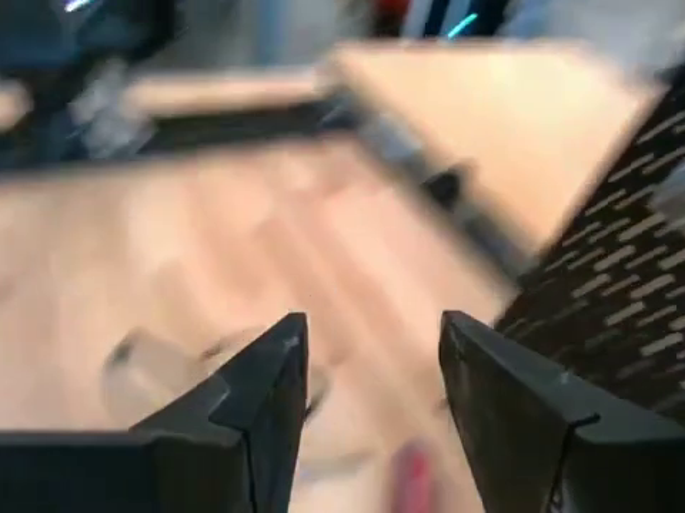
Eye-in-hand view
Prompt: depth of point [408, 479]
a. 0.160 m
b. 0.319 m
c. 0.637 m
d. 0.080 m
Response: b. 0.319 m

Prompt: Distance of point [227, 37] from the lens?
a. 2.391 m
b. 1.633 m
Response: a. 2.391 m

Prompt: Need the closer of point [119, 174] and point [555, 183] to the camera.
a. point [119, 174]
b. point [555, 183]
Response: a. point [119, 174]

Prompt: Which one is more in the foreground, point [133, 258] or point [387, 64]?
a. point [133, 258]
b. point [387, 64]
Response: a. point [133, 258]

Prompt: What depth does the camera see point [607, 305] at?
a. 0.066 m
b. 0.302 m
c. 0.142 m
Response: b. 0.302 m

Prompt: Distance, point [387, 64] to point [555, 183]?
a. 0.169 m
b. 0.250 m
c. 0.372 m
d. 0.114 m
Response: c. 0.372 m

Prompt: Please estimate how far point [133, 258] lies from point [408, 479].
a. 0.295 m
b. 0.436 m
Response: a. 0.295 m

